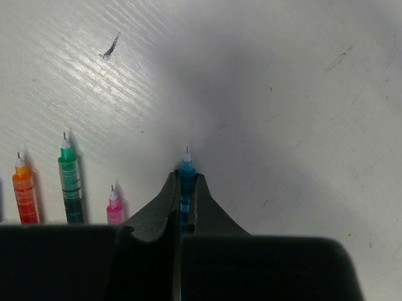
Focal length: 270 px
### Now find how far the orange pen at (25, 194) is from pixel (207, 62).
11.8 cm

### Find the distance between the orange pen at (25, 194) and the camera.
14.5 cm

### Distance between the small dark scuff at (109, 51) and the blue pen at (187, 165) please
6.8 cm

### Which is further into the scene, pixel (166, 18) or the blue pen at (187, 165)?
the blue pen at (187, 165)

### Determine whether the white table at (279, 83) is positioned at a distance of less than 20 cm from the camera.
yes

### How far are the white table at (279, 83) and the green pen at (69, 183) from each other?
11.8 cm

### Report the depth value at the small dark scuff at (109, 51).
12.2 cm

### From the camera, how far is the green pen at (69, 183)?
14.2 cm

